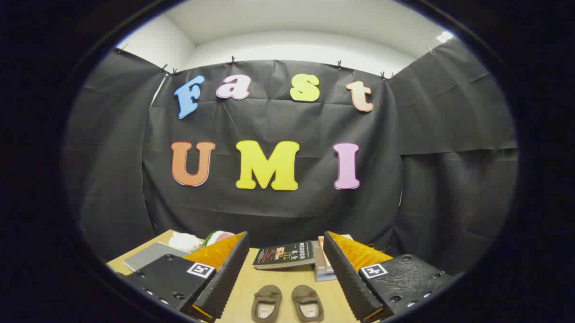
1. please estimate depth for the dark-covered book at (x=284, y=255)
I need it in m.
It's about 0.537 m away.
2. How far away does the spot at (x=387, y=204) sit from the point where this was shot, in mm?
About 789 mm.
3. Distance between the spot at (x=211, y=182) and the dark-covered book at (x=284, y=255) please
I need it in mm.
Roughly 606 mm in a straight line.
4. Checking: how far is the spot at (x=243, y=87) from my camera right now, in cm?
Its depth is about 87.3 cm.
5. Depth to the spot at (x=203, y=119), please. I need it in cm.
It's 85.5 cm away.
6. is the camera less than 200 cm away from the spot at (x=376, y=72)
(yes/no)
Yes
